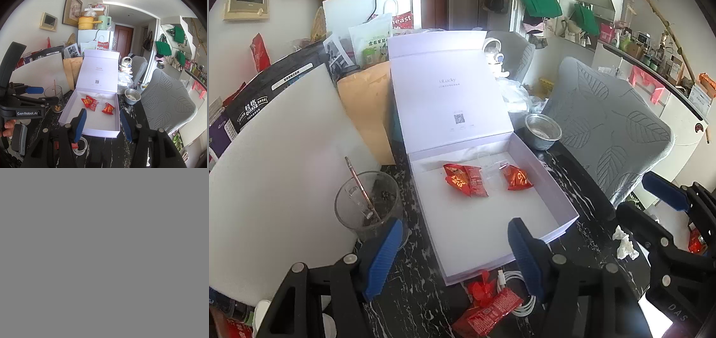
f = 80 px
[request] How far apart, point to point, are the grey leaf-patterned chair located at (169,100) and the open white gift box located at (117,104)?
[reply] About 328mm.
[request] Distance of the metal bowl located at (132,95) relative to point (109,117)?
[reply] 213mm
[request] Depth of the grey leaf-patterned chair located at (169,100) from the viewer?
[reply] Roughly 341mm from the viewpoint.
